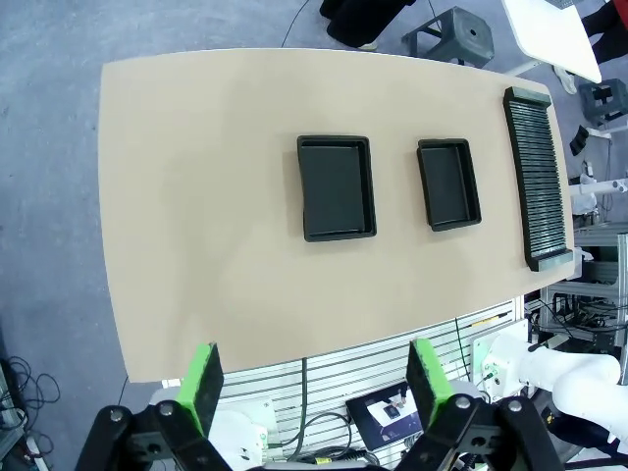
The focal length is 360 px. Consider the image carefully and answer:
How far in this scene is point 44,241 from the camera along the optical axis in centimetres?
121.2

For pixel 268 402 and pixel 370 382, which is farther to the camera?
pixel 370 382

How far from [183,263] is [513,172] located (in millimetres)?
796

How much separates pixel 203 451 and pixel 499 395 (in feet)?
3.50

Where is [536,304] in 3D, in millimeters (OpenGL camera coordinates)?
(1364, -395, -1855)

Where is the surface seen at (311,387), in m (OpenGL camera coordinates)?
(-0.007, -0.349, -0.794)

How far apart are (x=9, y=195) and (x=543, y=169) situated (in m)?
2.02

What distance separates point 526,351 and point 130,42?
1.94 meters

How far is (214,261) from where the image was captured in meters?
0.59

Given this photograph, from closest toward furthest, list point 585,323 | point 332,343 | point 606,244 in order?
point 332,343
point 606,244
point 585,323

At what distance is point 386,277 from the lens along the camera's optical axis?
2.263 ft

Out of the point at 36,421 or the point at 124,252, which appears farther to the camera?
the point at 36,421

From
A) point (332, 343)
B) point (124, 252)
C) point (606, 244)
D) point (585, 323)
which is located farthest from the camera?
point (585, 323)

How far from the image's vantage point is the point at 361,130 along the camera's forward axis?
674mm

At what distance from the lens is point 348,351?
2.684ft

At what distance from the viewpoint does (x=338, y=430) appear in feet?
2.67

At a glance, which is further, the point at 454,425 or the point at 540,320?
the point at 540,320

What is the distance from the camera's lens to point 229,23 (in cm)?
144.1

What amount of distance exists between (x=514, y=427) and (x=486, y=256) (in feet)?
2.53

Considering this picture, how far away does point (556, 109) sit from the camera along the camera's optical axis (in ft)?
7.08

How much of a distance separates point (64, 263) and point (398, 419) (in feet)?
4.58

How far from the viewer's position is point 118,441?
0.258 feet

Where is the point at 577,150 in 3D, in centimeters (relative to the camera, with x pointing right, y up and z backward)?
(201.5, 68.8, -211.7)
